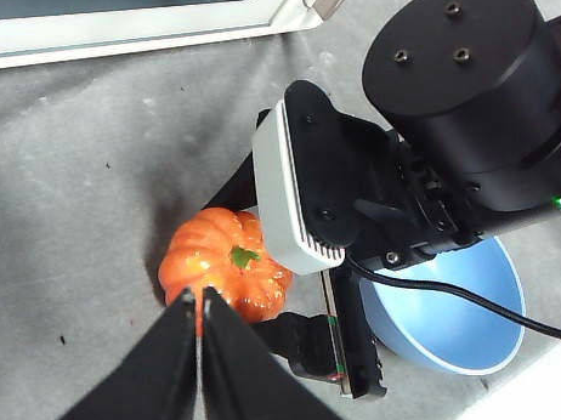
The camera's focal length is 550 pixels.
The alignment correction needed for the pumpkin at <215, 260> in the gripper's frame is 8 millimeters to the right and 87 millimeters down.
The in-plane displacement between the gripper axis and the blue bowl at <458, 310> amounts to 197 millimeters to the right and 177 millimeters down.
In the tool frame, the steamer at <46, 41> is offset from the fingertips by 101 millimeters to the left, 24 millimeters up and 264 millimeters forward.
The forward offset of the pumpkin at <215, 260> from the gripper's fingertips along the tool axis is 173 millimeters.
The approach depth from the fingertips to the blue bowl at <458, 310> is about 256 millimeters.
